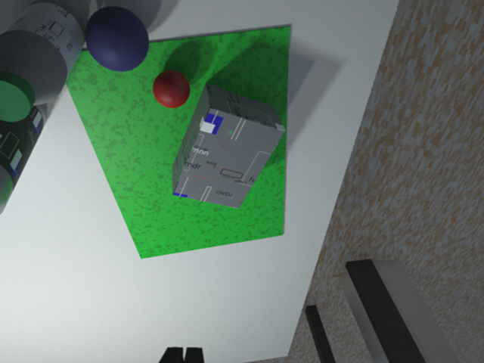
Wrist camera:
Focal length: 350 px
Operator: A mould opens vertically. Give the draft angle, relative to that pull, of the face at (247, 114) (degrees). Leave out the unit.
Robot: 0
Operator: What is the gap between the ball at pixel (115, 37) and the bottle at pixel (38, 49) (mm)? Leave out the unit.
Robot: 5
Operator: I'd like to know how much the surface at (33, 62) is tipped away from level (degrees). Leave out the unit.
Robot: 65
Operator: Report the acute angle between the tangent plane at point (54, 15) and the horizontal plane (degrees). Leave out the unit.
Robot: 90
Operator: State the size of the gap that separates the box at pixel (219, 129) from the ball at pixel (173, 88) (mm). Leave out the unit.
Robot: 16
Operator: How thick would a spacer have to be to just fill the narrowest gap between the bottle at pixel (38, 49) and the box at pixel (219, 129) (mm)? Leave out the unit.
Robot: 128
